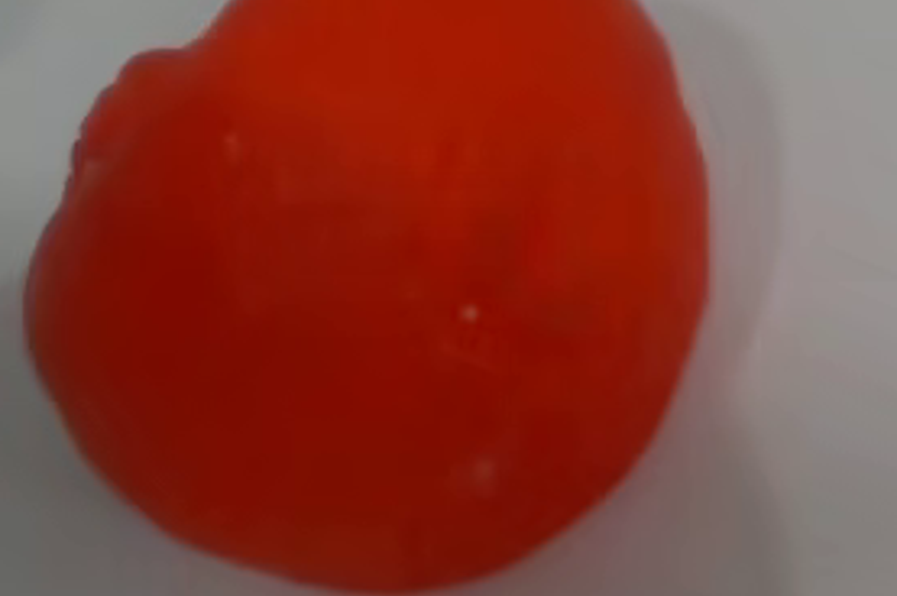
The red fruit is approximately 8 cm in width.
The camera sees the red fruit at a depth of 21 cm.
